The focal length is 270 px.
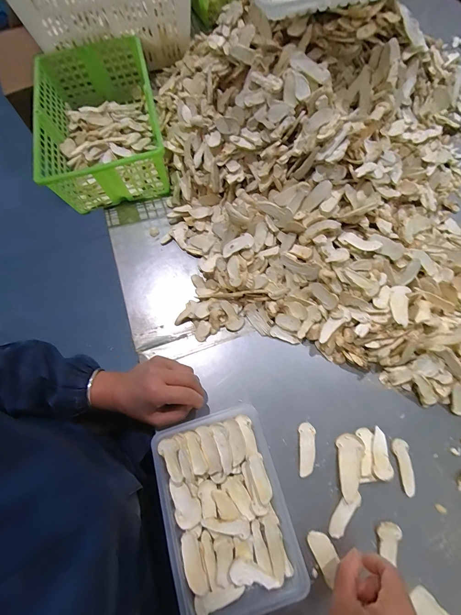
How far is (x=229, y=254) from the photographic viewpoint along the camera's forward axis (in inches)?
17.20

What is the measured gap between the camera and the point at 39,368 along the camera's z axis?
35.0cm

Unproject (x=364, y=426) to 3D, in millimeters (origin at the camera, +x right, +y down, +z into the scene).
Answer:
(188, 168, 382)

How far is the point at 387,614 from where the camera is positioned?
0.235 metres

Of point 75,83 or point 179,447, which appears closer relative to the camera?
point 179,447

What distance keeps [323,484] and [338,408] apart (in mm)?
100

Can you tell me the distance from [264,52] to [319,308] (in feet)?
1.330

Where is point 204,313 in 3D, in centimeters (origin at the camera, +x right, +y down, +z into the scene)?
(-4.2, 1.0, 43.8)

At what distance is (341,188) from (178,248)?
28.9 cm

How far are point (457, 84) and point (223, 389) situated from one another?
2.746 ft

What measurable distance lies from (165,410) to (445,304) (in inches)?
17.15

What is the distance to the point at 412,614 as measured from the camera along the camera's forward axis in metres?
0.240

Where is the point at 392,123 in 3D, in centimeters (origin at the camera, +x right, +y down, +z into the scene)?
(29.2, -33.2, 49.0)

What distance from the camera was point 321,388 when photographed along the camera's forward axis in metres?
0.406

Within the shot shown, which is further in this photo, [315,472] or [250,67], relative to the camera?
[250,67]

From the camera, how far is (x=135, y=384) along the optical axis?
0.360 m

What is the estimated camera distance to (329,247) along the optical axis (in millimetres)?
406

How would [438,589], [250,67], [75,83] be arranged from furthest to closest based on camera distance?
[75,83] → [250,67] → [438,589]

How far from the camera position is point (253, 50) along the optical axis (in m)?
0.419

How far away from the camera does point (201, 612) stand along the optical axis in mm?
304

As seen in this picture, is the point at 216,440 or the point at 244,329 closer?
the point at 216,440

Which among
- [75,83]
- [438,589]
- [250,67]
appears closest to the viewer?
[438,589]

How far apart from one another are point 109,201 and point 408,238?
1.758 ft
